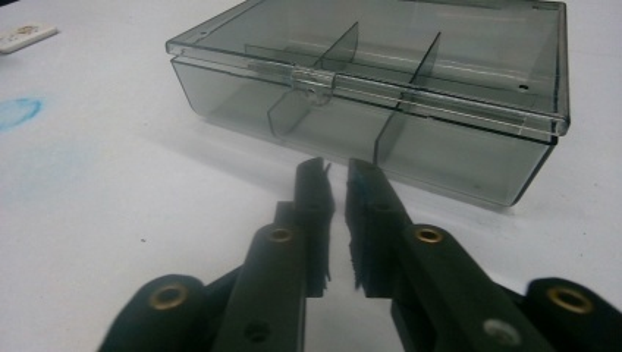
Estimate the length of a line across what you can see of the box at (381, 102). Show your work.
Real size ≈ 18.5 cm
Edge pixels: (189, 102), (568, 102)
Size in the image = 568 − 189 = 379 px
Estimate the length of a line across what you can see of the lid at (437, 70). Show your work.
Real size ≈ 14.8 cm
Edge pixels: (229, 70), (566, 70)
Size in the image = 566 − 229 = 337 px
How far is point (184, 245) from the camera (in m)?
0.14
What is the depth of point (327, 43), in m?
0.26
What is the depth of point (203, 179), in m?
0.17
